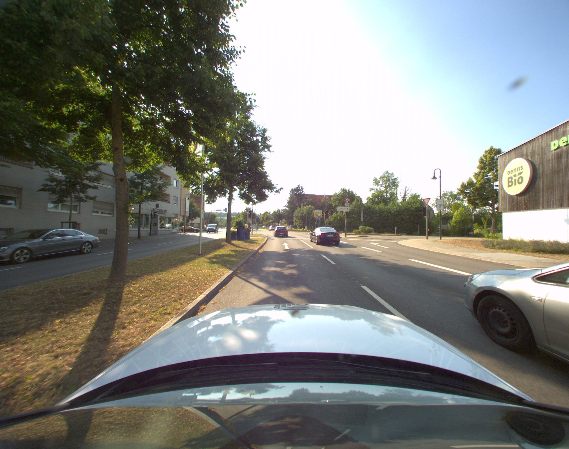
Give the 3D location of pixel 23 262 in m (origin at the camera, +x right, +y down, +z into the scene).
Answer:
(-11.42, 1.69, 9.17)

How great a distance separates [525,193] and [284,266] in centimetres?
2212

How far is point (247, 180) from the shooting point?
14784 millimetres

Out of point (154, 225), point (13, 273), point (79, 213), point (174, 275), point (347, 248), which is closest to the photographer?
point (174, 275)

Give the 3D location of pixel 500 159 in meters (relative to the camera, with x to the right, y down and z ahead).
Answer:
(20.34, -6.07, 20.47)

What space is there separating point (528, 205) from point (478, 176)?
25.9 feet

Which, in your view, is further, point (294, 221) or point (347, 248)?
point (294, 221)

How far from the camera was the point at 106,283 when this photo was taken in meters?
4.81

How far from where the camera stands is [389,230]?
4269 centimetres

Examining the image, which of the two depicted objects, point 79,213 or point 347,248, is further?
point 79,213

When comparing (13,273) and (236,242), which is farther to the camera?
(236,242)

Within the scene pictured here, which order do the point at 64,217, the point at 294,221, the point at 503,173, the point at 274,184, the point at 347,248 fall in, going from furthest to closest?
the point at 294,221, the point at 503,173, the point at 64,217, the point at 274,184, the point at 347,248

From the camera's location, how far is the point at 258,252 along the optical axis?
12.0 m

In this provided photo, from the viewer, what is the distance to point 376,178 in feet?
230

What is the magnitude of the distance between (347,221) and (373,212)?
5676 millimetres

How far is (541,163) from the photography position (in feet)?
52.5

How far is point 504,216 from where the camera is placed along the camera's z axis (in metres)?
20.0

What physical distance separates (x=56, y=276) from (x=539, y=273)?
35.1ft

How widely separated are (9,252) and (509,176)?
3311 centimetres

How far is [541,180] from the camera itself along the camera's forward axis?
15.9 m

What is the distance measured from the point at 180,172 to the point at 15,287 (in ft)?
15.6

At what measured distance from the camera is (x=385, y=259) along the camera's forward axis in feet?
30.7

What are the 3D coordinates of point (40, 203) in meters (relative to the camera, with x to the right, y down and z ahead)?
(-17.31, -1.35, 14.84)
